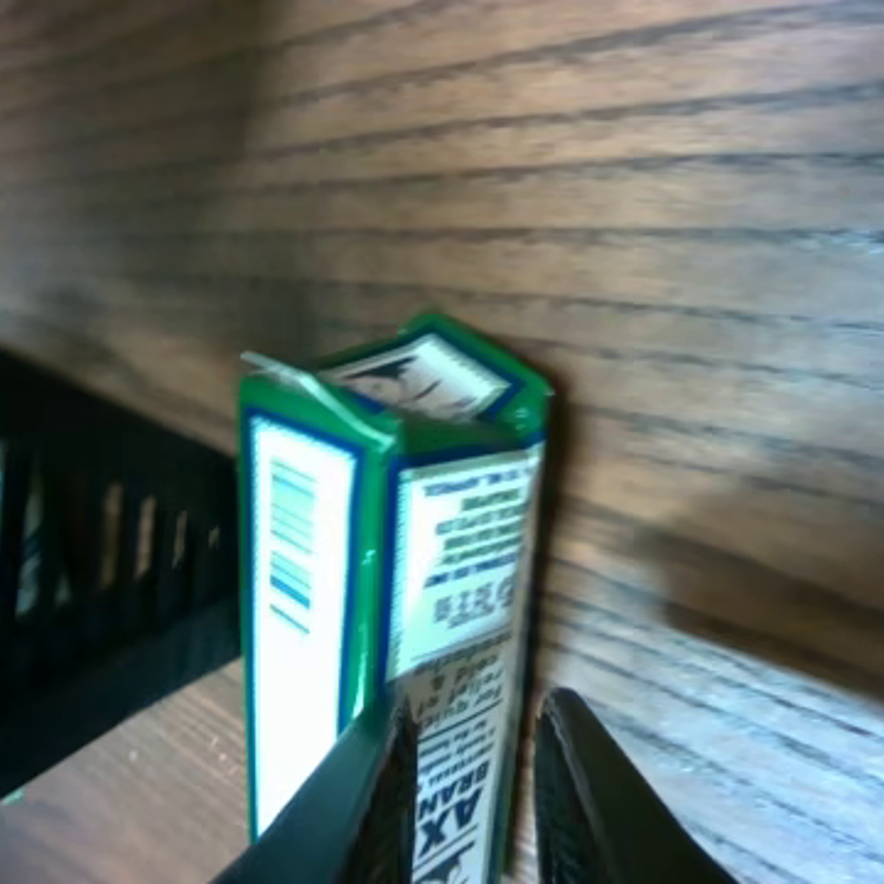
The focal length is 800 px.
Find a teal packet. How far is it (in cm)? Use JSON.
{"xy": [391, 433], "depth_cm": 8.5}
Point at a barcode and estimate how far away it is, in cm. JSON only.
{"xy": [293, 489], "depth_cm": 9.4}
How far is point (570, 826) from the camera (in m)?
0.07
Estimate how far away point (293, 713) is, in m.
0.10
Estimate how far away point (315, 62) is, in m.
0.12
